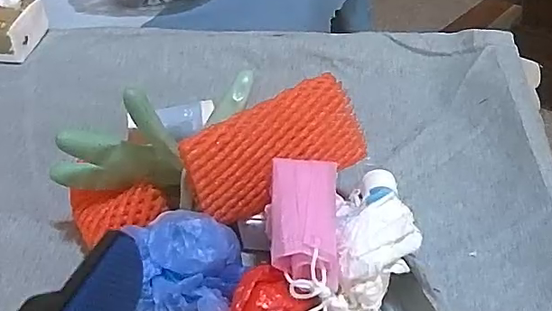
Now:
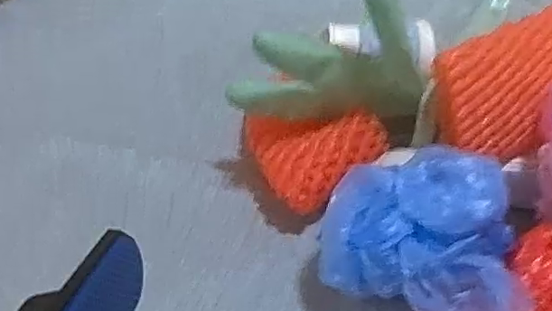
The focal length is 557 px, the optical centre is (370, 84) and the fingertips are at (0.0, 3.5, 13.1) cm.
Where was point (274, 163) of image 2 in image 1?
[85, 223]
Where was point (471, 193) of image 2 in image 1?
[198, 245]
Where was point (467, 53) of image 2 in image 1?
[203, 139]
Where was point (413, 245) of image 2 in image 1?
[163, 282]
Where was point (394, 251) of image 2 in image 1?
[149, 286]
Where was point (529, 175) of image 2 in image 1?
[265, 226]
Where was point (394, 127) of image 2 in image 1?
[169, 193]
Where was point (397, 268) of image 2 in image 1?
[151, 298]
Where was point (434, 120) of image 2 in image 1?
[191, 188]
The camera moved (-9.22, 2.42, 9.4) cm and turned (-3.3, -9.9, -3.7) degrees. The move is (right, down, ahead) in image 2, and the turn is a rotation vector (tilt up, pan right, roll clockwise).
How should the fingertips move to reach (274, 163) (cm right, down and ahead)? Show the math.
In image 1: (85, 223)
Lens distortion: too large to triangulate
Depth ≈ 28.6 cm
Right of the camera ≈ -5.1 cm
Down from the camera ≈ 4.1 cm
Offset = (right, down, depth) − fingertips = (-5.1, 4.1, 28.6) − (0.0, 3.5, 13.1) = (-5.1, 0.6, 15.5) cm
Would closing now pinch that exact spot? no
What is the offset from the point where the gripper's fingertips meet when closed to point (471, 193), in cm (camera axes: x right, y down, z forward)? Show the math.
In image 1: (198, 245)
Lens distortion: too large to triangulate
Depth ≈ 22.5 cm
Right of the camera = (x − centre x) × depth ÷ focal length = (471 − 370) × 22.5 ÷ 557 = 4.1 cm
Down from the camera = (y − centre y) × depth ÷ focal length = (193 − 84) × 22.5 ÷ 557 = 4.4 cm
Offset = (right, down, depth) − fingertips = (4.1, 4.4, 22.5) − (0.0, 3.5, 13.1) = (4.1, 0.9, 9.4) cm
Would closing now pinch that exact spot? no
